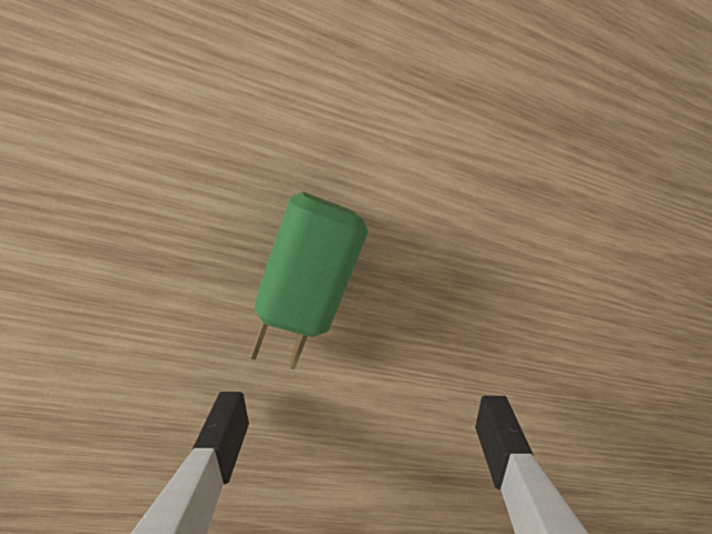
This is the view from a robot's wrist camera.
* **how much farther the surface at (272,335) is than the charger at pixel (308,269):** 32 mm.
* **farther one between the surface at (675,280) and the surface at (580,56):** The surface at (675,280).
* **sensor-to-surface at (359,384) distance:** 140 mm.
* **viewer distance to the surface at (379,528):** 164 mm.
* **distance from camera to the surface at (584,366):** 158 mm.
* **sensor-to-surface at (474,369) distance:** 148 mm.
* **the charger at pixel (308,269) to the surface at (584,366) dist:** 137 mm.
